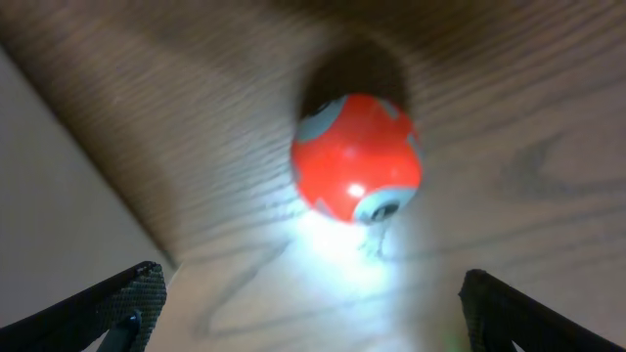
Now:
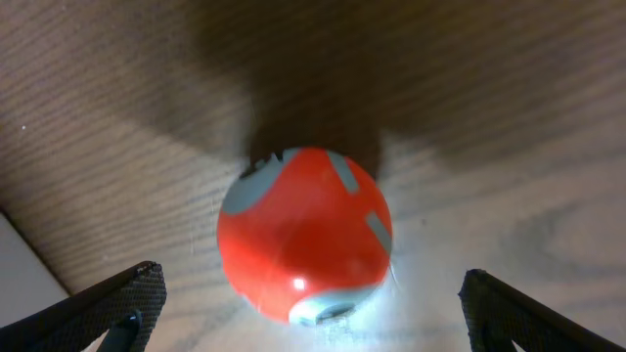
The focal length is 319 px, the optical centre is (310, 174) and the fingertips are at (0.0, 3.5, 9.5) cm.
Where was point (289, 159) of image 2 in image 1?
[343, 101]
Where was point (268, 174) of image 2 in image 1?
[331, 111]
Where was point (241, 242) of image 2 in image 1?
[314, 162]
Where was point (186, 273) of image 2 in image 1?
[245, 214]
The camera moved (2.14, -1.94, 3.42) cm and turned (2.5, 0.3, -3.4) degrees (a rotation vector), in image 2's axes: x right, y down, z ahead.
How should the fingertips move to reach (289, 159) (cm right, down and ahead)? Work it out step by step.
In image 1: (343, 101)
Lens distortion: small
Without the rotation = (343, 101) rotated by (-2.5, -0.3, 3.4) degrees = (345, 118)
Shift in x = 345 - 289 = 56 px
Pixels from centre = 345 - 310 = 35 px
Depth = (focal length · move right - pixels from centre · move ahead) / shift = (319 · 2.14 - 35 · 3.42) / 56 = (682.66 - 119.7) / 56 = 562.96 / 56 = 10.1 cm
Right of the camera = (x - centre x) · depth / focal length = (289 - 310) · 10.1 / 319 = -0.7 cm
Down from the camera = (y - centre y) · depth / focal length = (159 - 174) · 10.1 / 319 = -0.5 cm
Offset = (right, down, depth) - fingertips = (-0.7, -0.5, 10.1) - (0.0, 3.5, 9.5) = (-0.7, -4.0, 0.6) cm
Between the fingers? no
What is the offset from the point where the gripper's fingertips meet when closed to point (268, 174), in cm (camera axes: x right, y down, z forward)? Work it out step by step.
In image 1: (331, 111)
Lens distortion: small
Without the rotation = (331, 111) rotated by (-2.5, -0.3, 3.4) degrees = (332, 127)
Shift in x = 332 - 268 = 64 px
Pixels from centre = 332 - 310 = 22 px
Depth = (focal length · move right - pixels from centre · move ahead) / shift = (319 · 2.14 - 22 · 3.42) / 64 = (682.66 - 75.24) / 64 = 607.42 / 64 = 9.5 cm
Right of the camera = (x - centre x) · depth / focal length = (268 - 310) · 9.5 / 319 = -1.3 cm
Down from the camera = (y - centre y) · depth / focal length = (174 - 174) · 9.5 / 319 = 0.0 cm
Offset = (right, down, depth) - fingertips = (-1.3, 0.0, 9.5) - (0.0, 3.5, 9.5) = (-1.3, -3.5, 0.0) cm
Between the fingers? no
